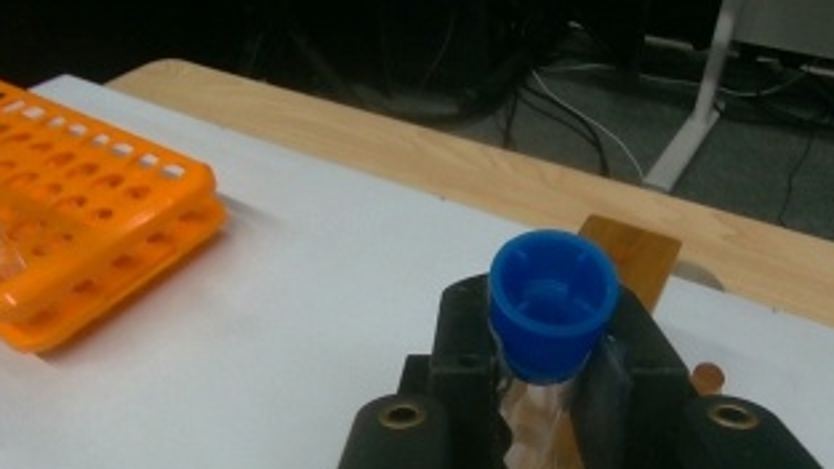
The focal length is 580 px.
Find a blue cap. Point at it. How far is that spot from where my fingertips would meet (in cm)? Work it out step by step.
Where the fingertips would meet: at (521, 329), depth ≈ 11.2 cm
Blue cap: at (552, 302), depth ≈ 8.9 cm
Ahead = object depth − fingertip depth = 8.9 − 11.2 = -2.3 cm
Right of the fingertips ≈ 0.3 cm
Down from the fingertips ≈ -0.5 cm
Total distance = √(ahead² + right² + down²) = √((-2.3)² + 0.3² + (-0.5)²) = 2.4 cm
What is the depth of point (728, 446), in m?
0.064
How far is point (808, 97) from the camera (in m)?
1.686
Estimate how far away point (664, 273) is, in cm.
19.5
